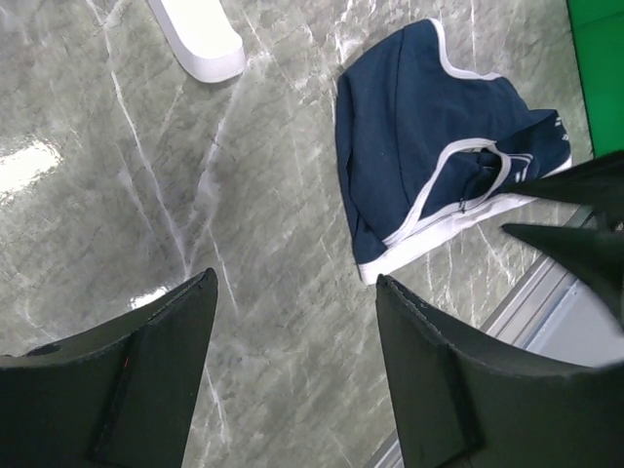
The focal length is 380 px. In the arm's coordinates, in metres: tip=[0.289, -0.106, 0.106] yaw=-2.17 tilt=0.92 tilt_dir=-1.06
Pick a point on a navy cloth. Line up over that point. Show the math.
Navy cloth: at (406, 106)
Spot straight below the gripper: (221, 253)
Offset right in the picture: about 0.125 m
Offset up in the picture: about 0.100 m
Picture right, in the arm's axes = (cos(yaw), sin(yaw)) = (cos(-2.17), sin(-2.17)) = (-0.564, -0.826)
Picture up, in the arm's axes = (-sin(yaw), cos(yaw)) = (0.826, -0.564)
Move = offset right * picture right + offset up * picture up = 0.125 * (-0.564, -0.826) + 0.100 * (0.826, -0.564) = (0.012, -0.160) m
Target = tip + move = (0.289, -0.106) + (0.012, -0.160) = (0.301, -0.266) m
Length of the move = sqrt(0.012^2 + (-0.160)^2) = 0.160 m
Lined up to begin with (within 0.02 m)? 0.160 >= 0.02, so no
